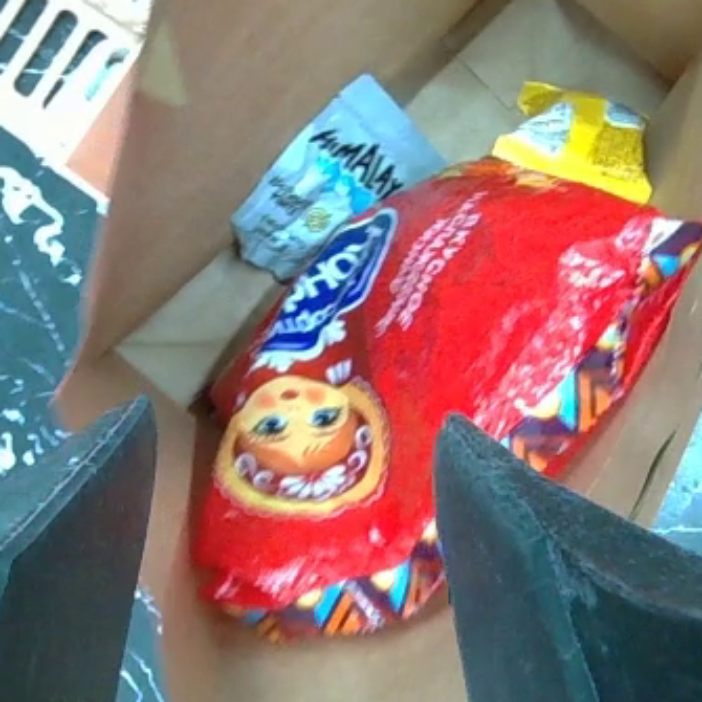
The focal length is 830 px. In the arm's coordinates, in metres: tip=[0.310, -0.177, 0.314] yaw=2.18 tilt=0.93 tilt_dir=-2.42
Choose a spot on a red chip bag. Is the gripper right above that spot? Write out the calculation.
Red chip bag: at (503, 296)
Going straight down, the gripper lands at: (360, 396)
Gap right in the image ≈ 0.049 m
Gap up in the image ≈ 0.033 m
Image right, in the arm's axes = (cos(yaw), sin(yaw)) = (cos(2.18), sin(2.18)) = (-0.572, 0.820)
Image up, in the arm's axes = (-sin(yaw), cos(yaw)) = (-0.820, -0.572)
Move = gap right × image right + gap up × image up = 0.049 × (-0.572, 0.820) + 0.033 × (-0.820, -0.572) = (-0.055, 0.021) m
New position = tip + move = (0.310, -0.177) + (-0.055, 0.021) = (0.255, -0.156) m
Length of the move = √((-0.055)² + 0.021²) = 0.059 m
Lined up (within 0.02 m)? 0.059 ≥ 0.02, so no
